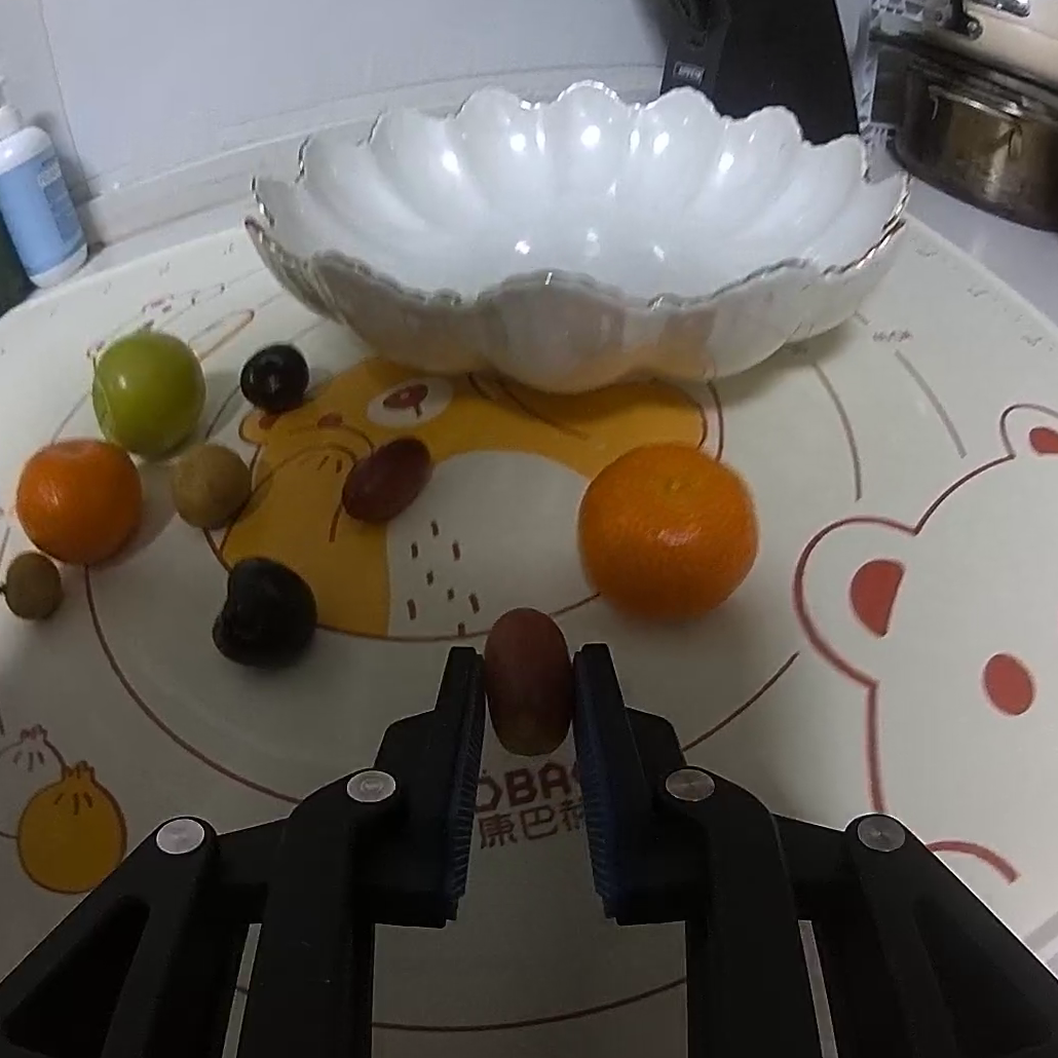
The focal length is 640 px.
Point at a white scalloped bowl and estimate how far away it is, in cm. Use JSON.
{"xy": [579, 203], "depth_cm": 33.9}
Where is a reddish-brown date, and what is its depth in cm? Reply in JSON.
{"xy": [528, 681], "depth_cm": 11.6}
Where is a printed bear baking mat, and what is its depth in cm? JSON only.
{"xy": [1031, 717], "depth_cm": 12.7}
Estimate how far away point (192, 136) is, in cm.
41.1
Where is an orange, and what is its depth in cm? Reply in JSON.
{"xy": [667, 532], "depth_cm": 14.4}
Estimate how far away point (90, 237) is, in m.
0.42
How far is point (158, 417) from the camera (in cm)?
20.3
